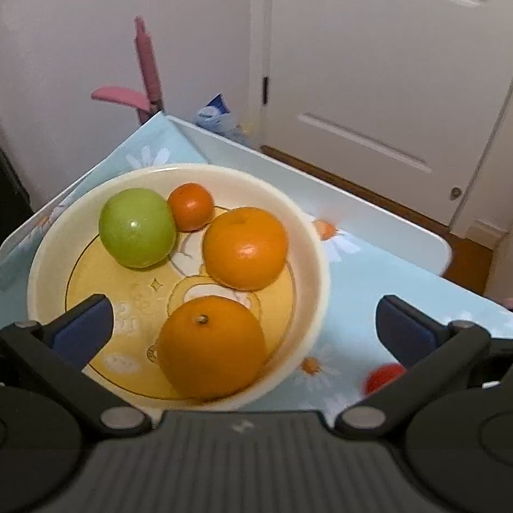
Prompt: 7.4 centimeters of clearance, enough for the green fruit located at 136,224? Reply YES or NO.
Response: YES

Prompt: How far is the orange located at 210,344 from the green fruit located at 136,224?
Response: ~10.1 centimeters

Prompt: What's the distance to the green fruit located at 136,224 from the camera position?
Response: ~26.8 centimeters

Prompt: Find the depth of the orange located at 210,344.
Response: ~20.7 centimeters

